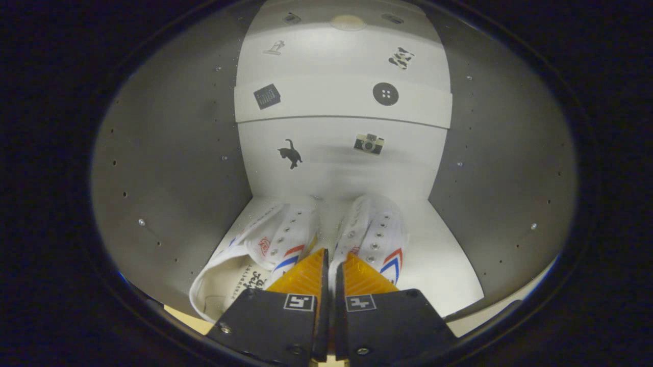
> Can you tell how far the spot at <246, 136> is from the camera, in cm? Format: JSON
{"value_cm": 23.5}
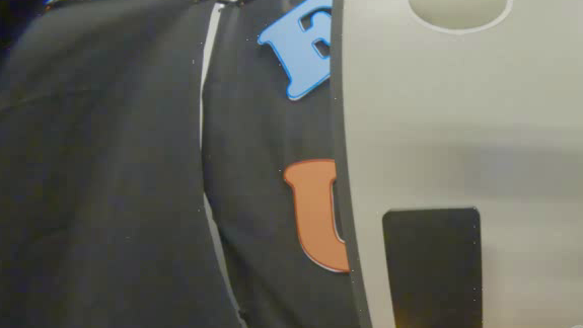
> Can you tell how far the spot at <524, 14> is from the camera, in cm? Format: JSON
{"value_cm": 11.8}
